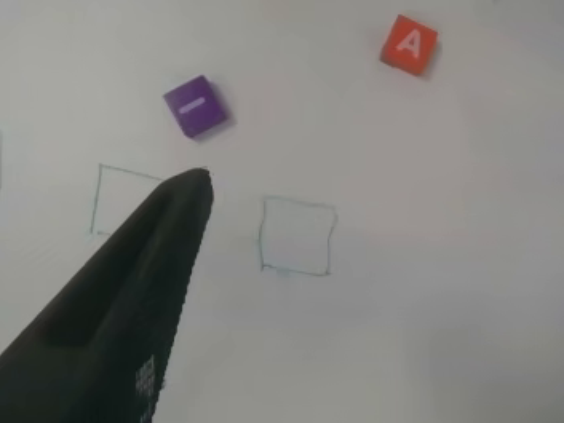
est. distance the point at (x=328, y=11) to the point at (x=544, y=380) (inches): 11.8
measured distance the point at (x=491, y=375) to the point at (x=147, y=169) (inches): 10.8
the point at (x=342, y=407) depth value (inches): 13.8
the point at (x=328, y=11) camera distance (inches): 14.2
